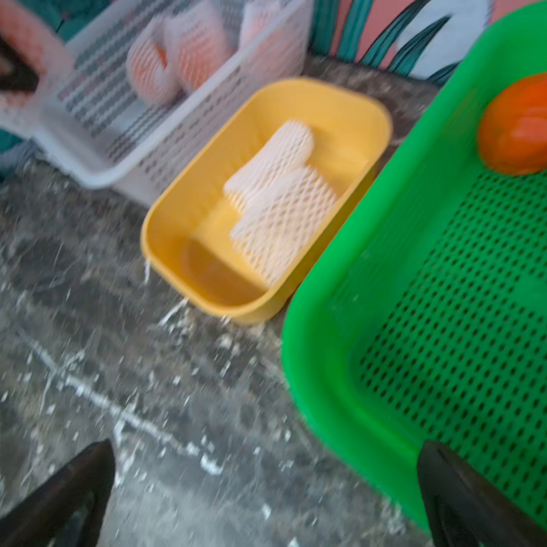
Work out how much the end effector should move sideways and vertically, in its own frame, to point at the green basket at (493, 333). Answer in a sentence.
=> The alignment correction needed for the green basket at (493, 333) in the gripper frame is 18.5 centimeters to the right and 5.8 centimeters down.
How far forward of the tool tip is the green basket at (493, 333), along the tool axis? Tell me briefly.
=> 14.4 centimeters along the approach axis.
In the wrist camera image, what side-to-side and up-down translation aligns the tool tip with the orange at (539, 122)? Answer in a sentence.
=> Move 21.8 centimeters to the right and 8.5 centimeters up to align with the orange at (539, 122).
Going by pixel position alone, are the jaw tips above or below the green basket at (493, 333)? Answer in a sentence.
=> The jaw tips appear below the green basket at (493, 333) in the image.
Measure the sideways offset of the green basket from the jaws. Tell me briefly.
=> 18.5 centimeters to the right, roughly.
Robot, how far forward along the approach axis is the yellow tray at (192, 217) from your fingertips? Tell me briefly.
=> Roughly 28.1 centimeters ahead of the tips.
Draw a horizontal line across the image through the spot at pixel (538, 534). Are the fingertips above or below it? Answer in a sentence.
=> In the image, the fingertips are above the spot at pixel (538, 534).
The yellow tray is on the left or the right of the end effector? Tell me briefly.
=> Left, no doubt.
